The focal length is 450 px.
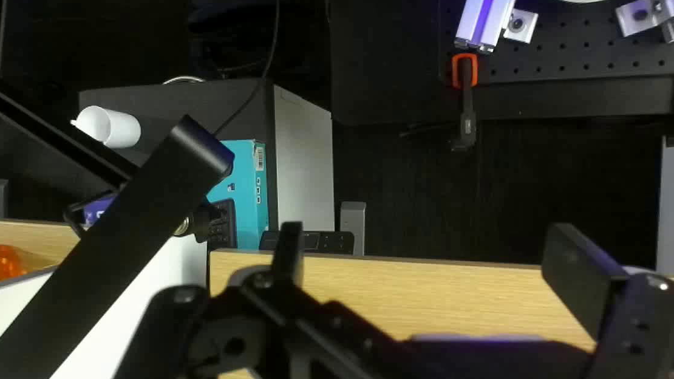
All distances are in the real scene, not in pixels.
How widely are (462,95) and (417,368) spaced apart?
19.79 inches

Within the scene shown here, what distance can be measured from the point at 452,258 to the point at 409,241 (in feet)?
0.43

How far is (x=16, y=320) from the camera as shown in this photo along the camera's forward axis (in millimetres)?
230

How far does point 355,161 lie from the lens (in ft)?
4.38

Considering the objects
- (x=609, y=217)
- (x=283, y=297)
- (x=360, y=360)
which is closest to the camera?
(x=360, y=360)

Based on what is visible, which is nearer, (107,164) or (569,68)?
(107,164)

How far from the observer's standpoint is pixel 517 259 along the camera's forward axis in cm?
125.7

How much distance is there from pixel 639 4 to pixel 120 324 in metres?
0.71

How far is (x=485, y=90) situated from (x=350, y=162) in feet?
2.63

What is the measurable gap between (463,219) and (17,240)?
104.3cm

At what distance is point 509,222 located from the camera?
4.114 ft

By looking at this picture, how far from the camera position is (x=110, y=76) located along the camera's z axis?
1616 millimetres

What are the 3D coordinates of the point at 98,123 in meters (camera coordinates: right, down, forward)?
(-0.434, -0.120, 0.819)

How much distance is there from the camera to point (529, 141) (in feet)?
4.00

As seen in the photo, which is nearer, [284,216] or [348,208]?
[284,216]

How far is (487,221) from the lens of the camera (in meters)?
1.27

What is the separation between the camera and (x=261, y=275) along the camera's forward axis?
11.7cm

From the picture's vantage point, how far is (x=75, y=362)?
49.2 centimetres

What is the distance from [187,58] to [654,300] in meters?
1.62

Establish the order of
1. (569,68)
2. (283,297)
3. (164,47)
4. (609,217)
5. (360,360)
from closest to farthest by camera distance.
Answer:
(360,360), (283,297), (569,68), (609,217), (164,47)

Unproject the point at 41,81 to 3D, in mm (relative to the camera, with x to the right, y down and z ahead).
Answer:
(-1103, -404, 1680)

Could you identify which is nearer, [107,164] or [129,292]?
[107,164]

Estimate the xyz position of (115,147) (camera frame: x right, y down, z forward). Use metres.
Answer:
(-0.422, -0.081, 0.855)
